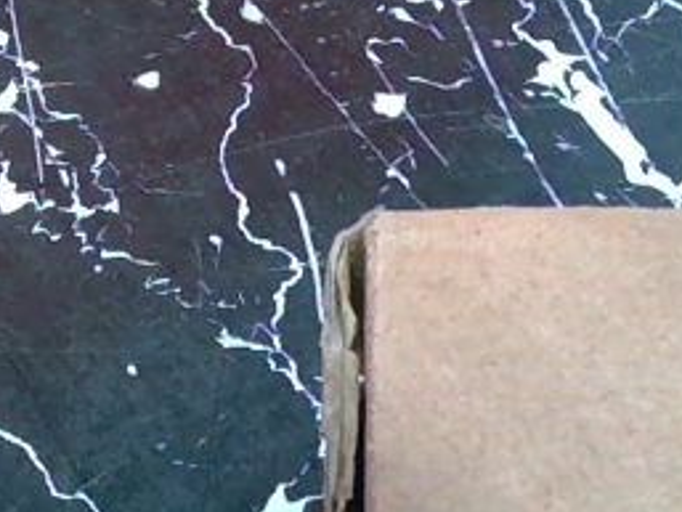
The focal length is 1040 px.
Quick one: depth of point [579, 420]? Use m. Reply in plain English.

From where the picture was taken, point [579, 420] is about 0.078 m away.

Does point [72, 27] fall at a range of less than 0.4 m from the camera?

yes

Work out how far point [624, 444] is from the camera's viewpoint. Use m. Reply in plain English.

Point [624, 444] lies at roughly 0.076 m from the camera.

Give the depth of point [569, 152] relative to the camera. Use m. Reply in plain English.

From the look of it, point [569, 152] is 0.210 m from the camera.

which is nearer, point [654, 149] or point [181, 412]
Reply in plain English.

From the camera's viewpoint, the closer of point [654, 149] and point [181, 412] is point [181, 412].

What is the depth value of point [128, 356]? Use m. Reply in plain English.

From the lens, point [128, 356] is about 0.186 m away.

